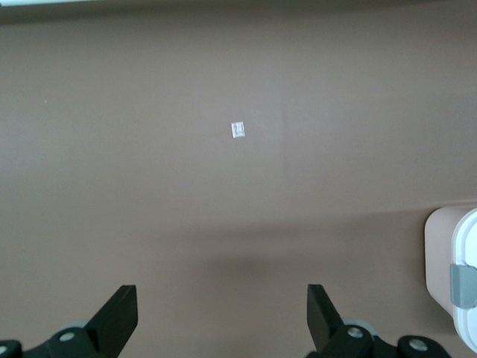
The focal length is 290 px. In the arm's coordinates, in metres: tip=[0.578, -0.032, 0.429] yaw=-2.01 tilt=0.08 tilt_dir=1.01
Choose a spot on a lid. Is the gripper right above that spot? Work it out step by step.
Lid: pixel (464, 268)
Spot straight below the gripper: (253, 197)
Offset right in the picture ~ 0.320 m
Offset up in the picture ~ -0.093 m
Picture right, in the arm's axes = (cos(yaw), sin(yaw)) = (cos(-2.01), sin(-2.01)) = (-0.425, -0.905)
Picture up, in the arm's axes = (-sin(yaw), cos(yaw)) = (0.905, -0.425)
Move = offset right * picture right + offset up * picture up = 0.320 * (-0.425, -0.905) + (-0.093) * (0.905, -0.425) = (-0.220, -0.250) m
New position = tip + move = (0.578, -0.032) + (-0.220, -0.250) = (0.358, -0.282) m
Length of the move = sqrt((-0.220)**2 + (-0.250)**2) = 0.333 m
Lined up (within 0.02 m)? 0.333 >= 0.02, so no
